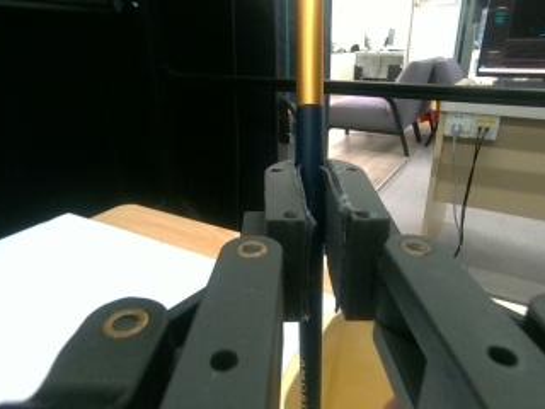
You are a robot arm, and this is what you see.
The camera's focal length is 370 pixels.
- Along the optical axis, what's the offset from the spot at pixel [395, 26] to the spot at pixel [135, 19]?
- About -299.8 cm
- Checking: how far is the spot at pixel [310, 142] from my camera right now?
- About 10.3 cm
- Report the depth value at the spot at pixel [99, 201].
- About 128.5 cm
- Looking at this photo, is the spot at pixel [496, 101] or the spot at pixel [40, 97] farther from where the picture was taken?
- The spot at pixel [40, 97]
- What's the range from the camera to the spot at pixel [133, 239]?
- About 49.5 cm
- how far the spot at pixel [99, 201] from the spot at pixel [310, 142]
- About 132.7 cm
